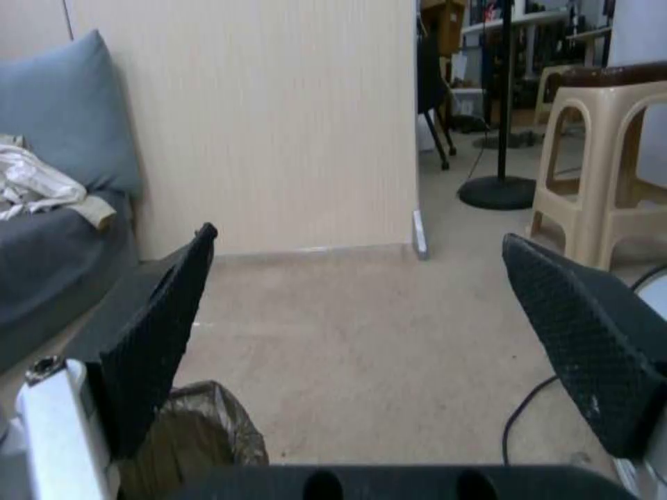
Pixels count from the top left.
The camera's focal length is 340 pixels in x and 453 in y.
sensor-to-pixel (x=71, y=127) distance: 1.2 m
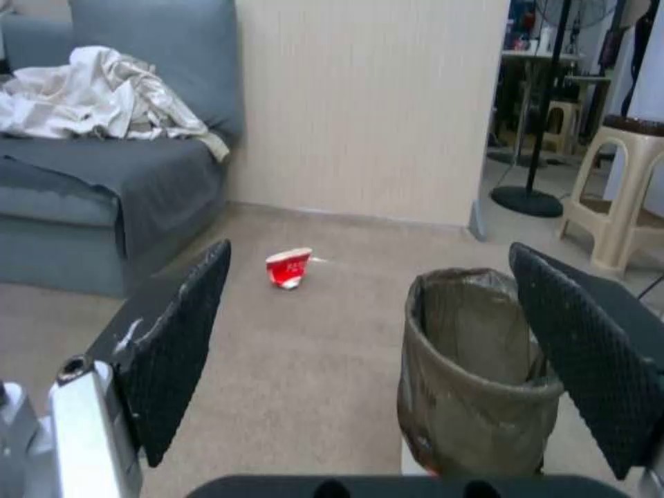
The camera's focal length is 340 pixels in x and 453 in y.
sensor-to-pixel (x=407, y=140) distance: 1.5 m
